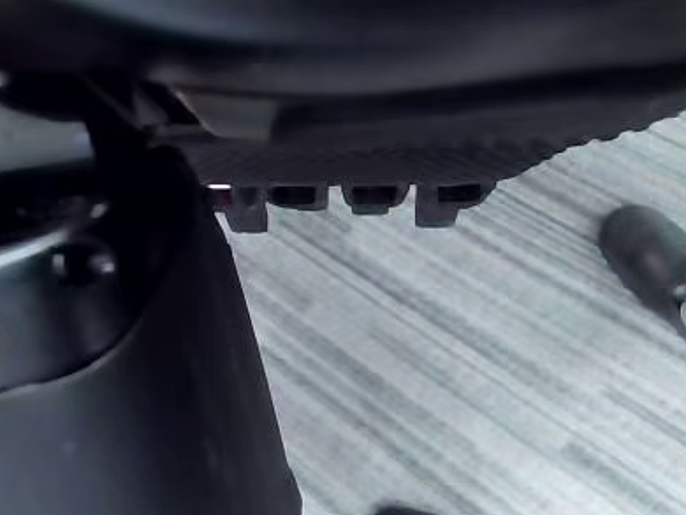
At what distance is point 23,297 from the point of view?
0.147 ft

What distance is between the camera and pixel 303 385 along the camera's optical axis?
2.071 ft

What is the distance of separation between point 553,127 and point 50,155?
56 millimetres

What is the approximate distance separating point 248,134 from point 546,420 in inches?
22.52

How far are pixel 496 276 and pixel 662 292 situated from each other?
14.8cm

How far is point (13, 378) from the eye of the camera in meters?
0.046

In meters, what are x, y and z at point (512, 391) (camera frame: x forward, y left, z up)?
(0.569, -0.180, -0.144)

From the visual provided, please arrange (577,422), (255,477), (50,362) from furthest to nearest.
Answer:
1. (577,422)
2. (255,477)
3. (50,362)

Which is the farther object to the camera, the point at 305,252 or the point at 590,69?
the point at 305,252

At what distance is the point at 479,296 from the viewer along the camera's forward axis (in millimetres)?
590

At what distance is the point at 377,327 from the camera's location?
0.616 meters

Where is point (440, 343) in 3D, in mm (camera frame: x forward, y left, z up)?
(594, -108, -98)

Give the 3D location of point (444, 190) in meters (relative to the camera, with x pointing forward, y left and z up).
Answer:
(0.106, -0.019, 0.012)

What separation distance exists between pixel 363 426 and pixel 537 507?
0.654 ft

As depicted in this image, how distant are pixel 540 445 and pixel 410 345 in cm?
16.9

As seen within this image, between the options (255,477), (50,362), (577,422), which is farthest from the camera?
(577,422)

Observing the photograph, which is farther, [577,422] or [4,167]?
[577,422]

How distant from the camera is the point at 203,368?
0.195 feet

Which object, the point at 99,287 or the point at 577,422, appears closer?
the point at 99,287

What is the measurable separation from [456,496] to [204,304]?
0.588m

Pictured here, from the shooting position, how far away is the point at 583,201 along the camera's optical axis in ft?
1.889

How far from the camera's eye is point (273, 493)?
0.074 metres

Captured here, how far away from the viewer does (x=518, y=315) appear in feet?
1.894
